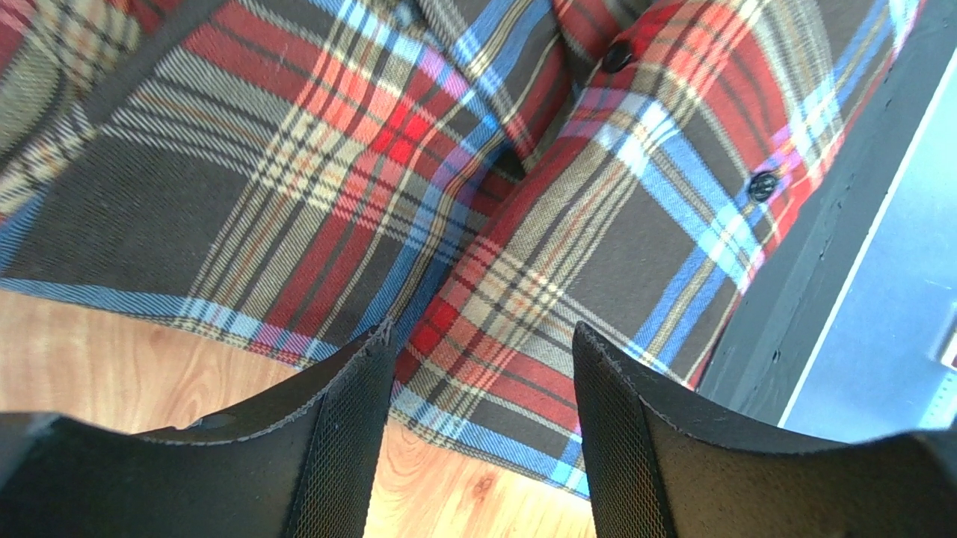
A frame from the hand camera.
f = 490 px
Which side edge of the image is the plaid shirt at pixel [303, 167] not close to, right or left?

right

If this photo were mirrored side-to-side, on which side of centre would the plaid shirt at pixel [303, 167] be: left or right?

right

